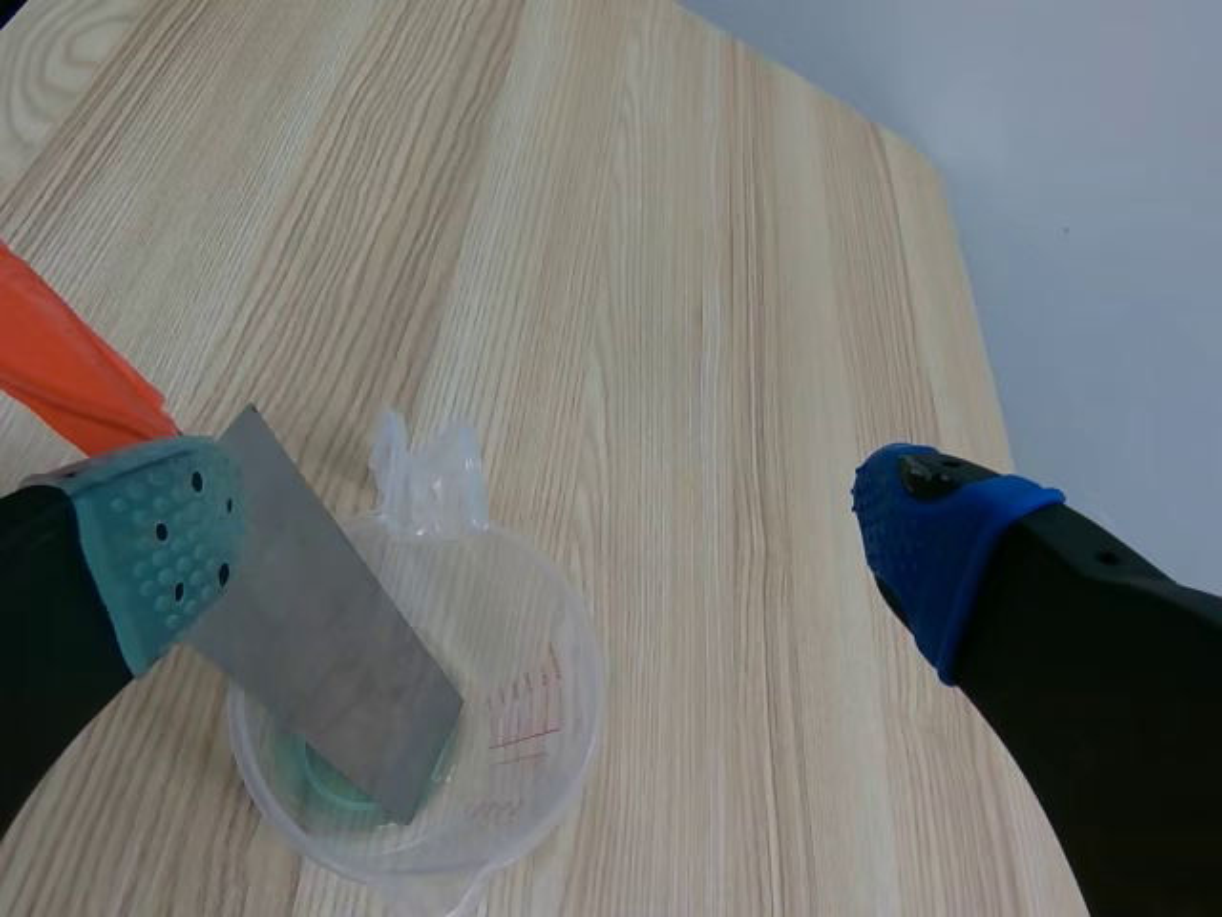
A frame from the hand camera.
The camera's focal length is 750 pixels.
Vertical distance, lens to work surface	0.279 meters
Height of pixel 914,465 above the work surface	0.221 meters
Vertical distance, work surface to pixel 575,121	0.000 meters
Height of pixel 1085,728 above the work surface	0.231 meters
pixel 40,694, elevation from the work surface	0.174 meters
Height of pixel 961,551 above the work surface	0.224 meters
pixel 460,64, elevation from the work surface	0.000 meters
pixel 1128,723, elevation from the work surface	0.236 meters
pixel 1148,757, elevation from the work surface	0.237 meters
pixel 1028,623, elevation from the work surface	0.229 meters
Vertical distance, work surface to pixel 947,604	0.218 meters
